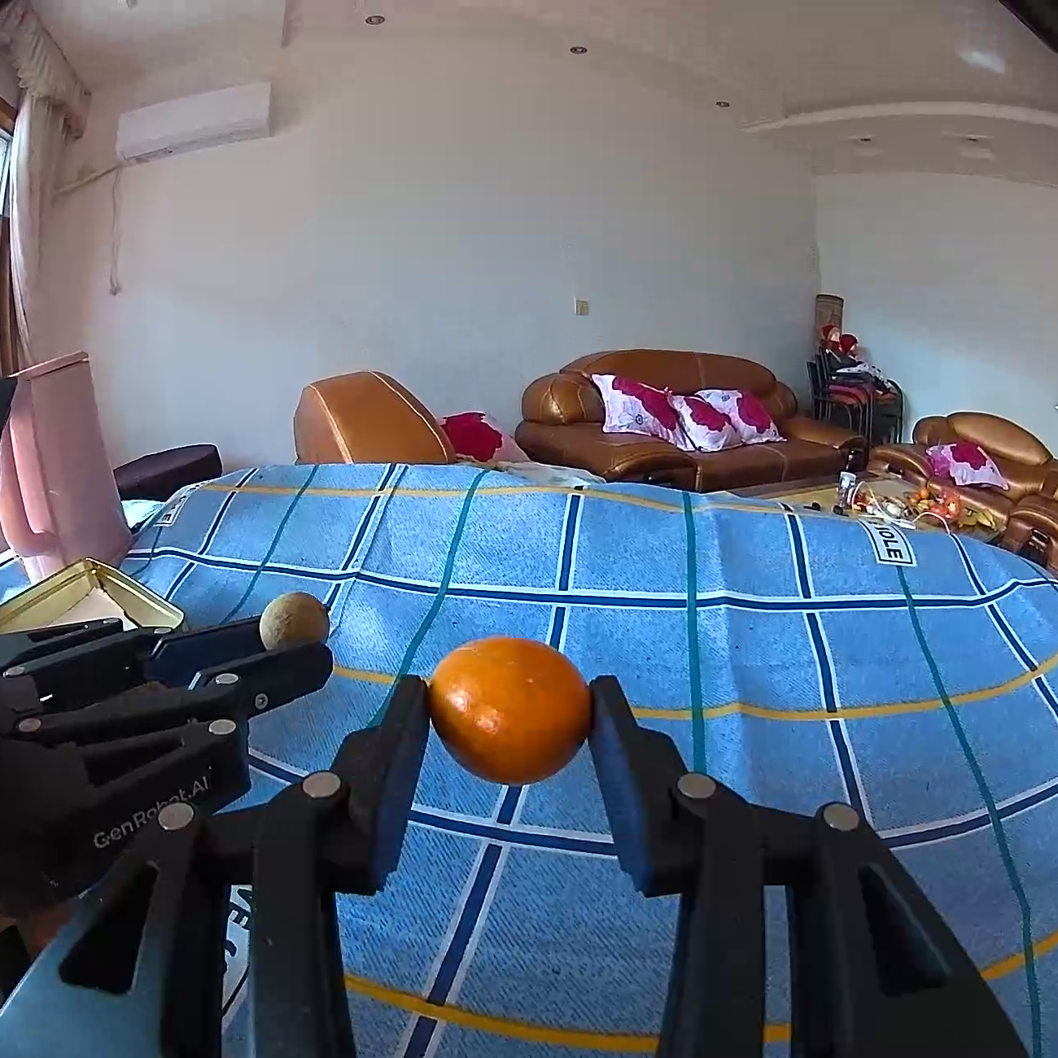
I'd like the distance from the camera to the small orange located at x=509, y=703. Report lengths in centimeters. Its depth is about 9.8 centimeters.
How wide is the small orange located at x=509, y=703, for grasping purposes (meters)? 0.033 meters or so.
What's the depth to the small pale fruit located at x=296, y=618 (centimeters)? The depth is 16.9 centimeters.
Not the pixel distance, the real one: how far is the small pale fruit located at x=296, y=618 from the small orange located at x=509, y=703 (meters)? My estimate is 0.104 meters.
